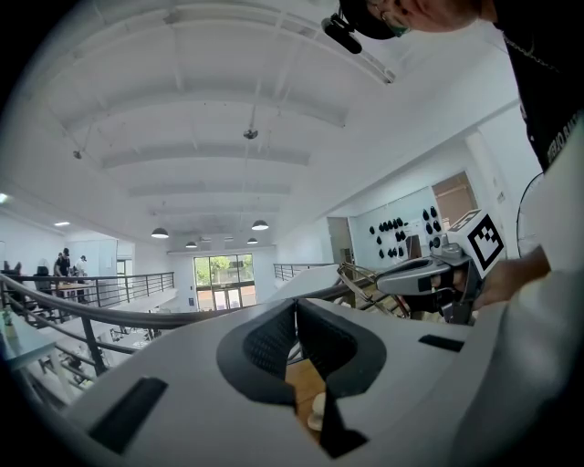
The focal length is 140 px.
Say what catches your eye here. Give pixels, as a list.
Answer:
- glasses [359, 276]

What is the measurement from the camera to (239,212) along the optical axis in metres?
5.333

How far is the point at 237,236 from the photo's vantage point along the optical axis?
6.158m

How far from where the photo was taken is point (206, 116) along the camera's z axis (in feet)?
5.622

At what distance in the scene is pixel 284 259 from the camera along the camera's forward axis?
19.521ft

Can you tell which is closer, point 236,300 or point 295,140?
point 295,140

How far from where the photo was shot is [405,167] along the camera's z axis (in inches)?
59.87

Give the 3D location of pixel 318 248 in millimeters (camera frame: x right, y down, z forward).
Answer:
(696, 425, 3709)

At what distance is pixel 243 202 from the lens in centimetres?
492.6

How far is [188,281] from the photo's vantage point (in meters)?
5.570

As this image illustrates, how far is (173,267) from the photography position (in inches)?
212.66

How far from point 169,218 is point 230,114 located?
4.966 meters

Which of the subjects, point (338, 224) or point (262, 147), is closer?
point (262, 147)

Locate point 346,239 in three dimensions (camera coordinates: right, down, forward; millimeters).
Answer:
(1656, 201, 4158)

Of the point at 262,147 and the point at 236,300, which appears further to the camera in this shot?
the point at 236,300

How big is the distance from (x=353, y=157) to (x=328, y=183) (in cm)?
82.8

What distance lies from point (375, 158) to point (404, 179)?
99.3 cm

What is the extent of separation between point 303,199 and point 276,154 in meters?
1.468
